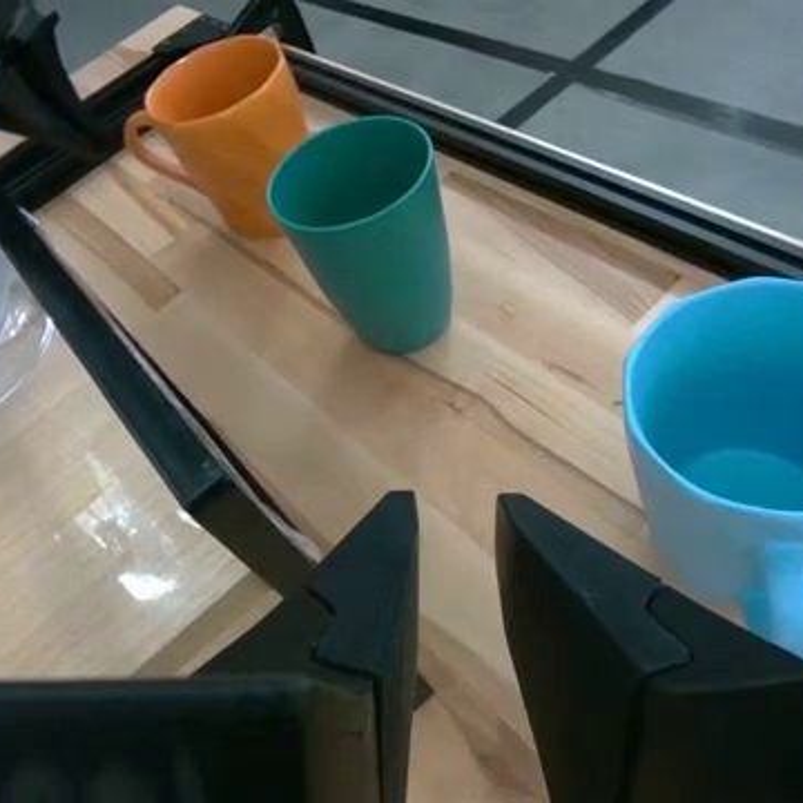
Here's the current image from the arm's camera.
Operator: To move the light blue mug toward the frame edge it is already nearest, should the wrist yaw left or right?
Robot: left
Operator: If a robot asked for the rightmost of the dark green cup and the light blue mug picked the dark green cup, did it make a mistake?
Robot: yes
